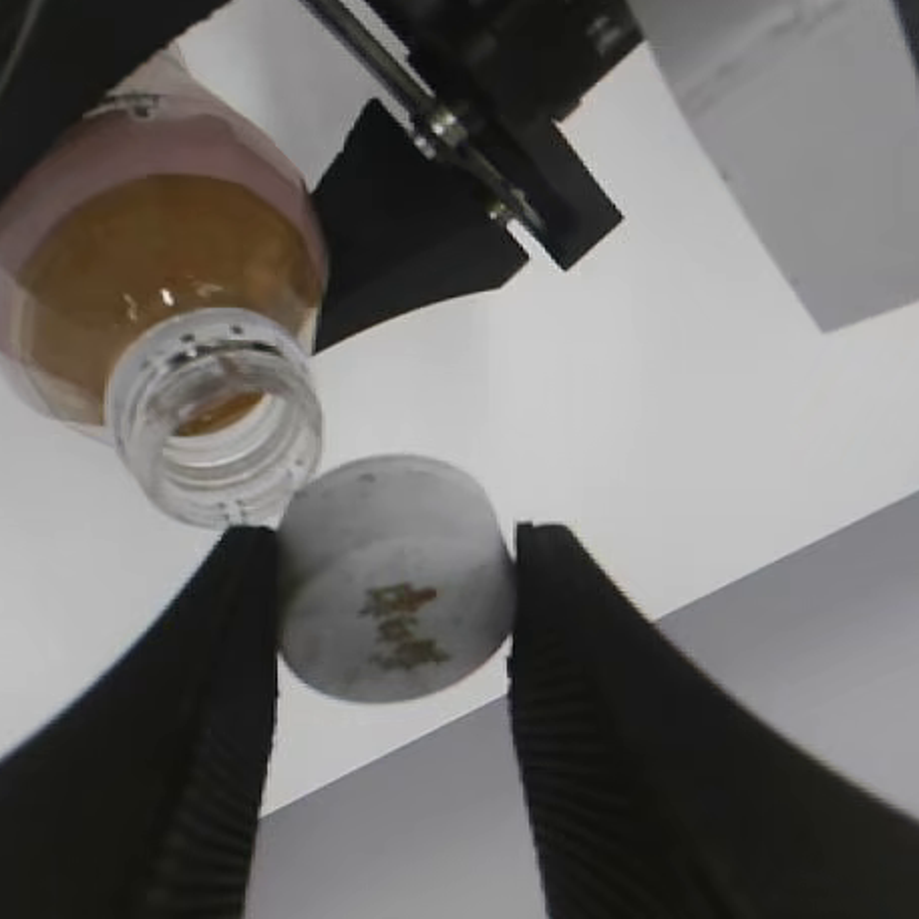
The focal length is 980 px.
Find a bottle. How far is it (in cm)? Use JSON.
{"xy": [143, 284], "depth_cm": 15.0}
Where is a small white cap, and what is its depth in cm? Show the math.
Location: (397, 578)
Edge pixels: (397, 457), (397, 700)
Size in the image = 700 − 457 = 243 px
Physical size ≈ 2.6 cm
Depth = focal length × physical size / size in the image = 980 × 2.6 / 243 = 10.5 cm
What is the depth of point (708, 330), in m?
0.474
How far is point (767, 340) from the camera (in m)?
0.493
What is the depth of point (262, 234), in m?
0.162
